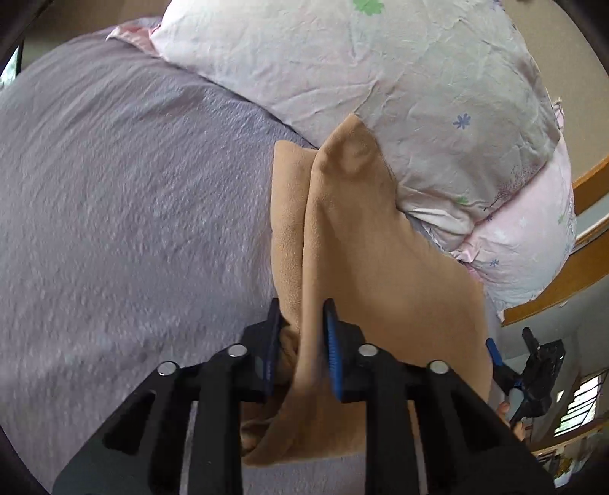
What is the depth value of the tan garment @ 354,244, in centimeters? 16.7 centimeters
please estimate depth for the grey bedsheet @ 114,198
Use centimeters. 8.9 centimeters
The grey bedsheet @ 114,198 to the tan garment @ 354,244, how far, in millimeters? 155 millimeters
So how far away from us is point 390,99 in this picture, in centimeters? 16.0 centimeters
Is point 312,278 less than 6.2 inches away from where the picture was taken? yes
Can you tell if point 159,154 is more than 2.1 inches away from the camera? yes
